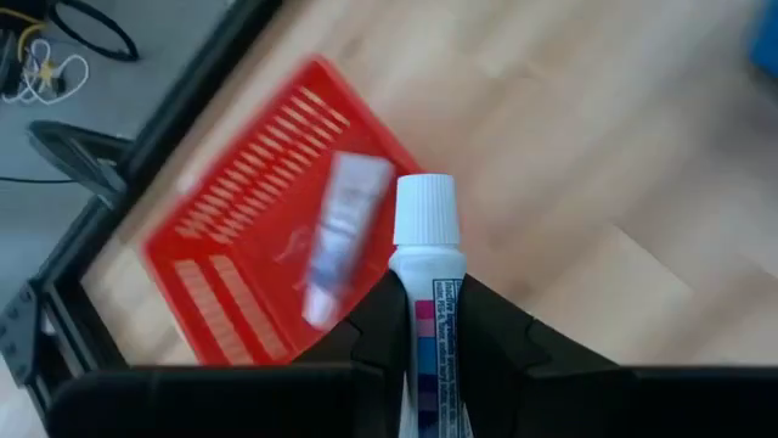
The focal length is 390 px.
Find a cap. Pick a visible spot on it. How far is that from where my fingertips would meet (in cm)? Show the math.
Where the fingertips would meet: at (428, 291), depth ≈ 11.0 cm
Cap: at (426, 213), depth ≈ 10.0 cm
Ahead = object depth - fingertip depth = 10.0 - 11.0 = -1.0 cm
Right of the fingertips ≈ -0.2 cm
Down from the fingertips ≈ -2.1 cm
Total distance = √(ahead² + right² + down²) = √((-1.0)² + (-0.2)² + (-2.1)²) = 2.3 cm
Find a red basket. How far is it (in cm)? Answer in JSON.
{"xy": [227, 247], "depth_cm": 26.3}
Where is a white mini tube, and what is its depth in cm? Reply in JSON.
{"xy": [428, 263], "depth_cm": 9.5}
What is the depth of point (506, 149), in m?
0.214
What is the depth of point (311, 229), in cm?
24.9
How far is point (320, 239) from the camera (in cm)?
23.2
